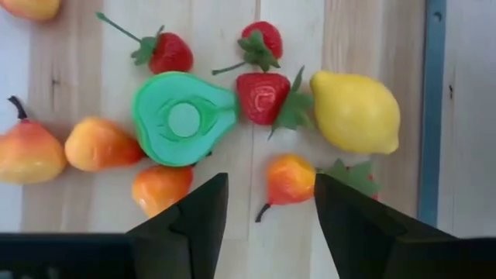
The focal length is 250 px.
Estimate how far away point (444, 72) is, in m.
0.18
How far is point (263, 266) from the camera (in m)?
0.16
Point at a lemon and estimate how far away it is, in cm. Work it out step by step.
Location: (357, 108)
Edge pixels: (314, 109), (400, 117)
Size in the image = sqrt((400 - 314)^2 + (117 - 109)^2) = 86 px
Real size ≈ 4.7 cm
Distance = focal length * real size / size in the image = 250 * 4.7 / 86 = 13.7 cm
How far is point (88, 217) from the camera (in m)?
0.15
